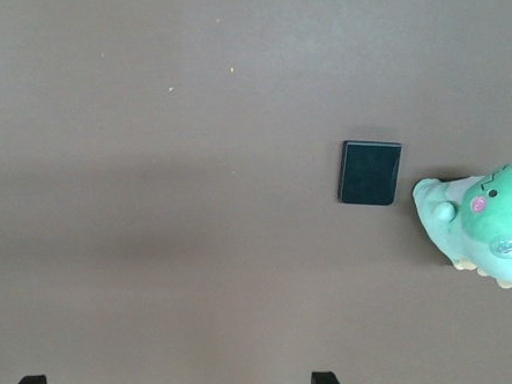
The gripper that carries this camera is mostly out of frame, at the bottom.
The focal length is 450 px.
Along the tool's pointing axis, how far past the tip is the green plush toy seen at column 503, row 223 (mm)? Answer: Something like 276 millimeters.
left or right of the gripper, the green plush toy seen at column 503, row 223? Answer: Looks like right.
